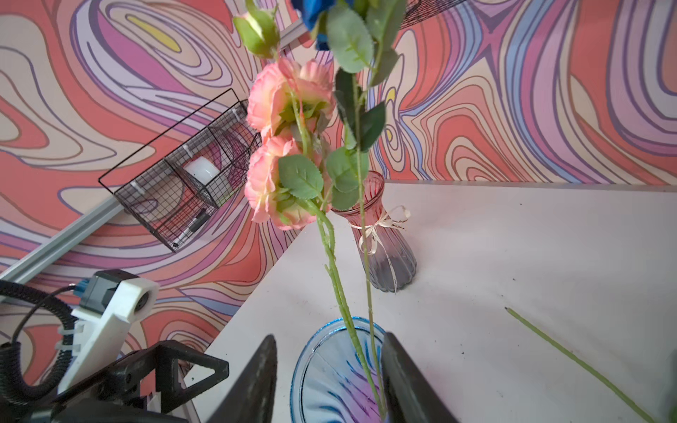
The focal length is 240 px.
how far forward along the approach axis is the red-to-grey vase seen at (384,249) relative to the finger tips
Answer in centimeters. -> 27.5 centimetres
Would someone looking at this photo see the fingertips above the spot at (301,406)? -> yes
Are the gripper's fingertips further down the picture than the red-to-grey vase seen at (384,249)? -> yes
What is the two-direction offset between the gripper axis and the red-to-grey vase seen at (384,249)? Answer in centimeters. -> right by 10.8 centimetres, then down by 15.2 centimetres
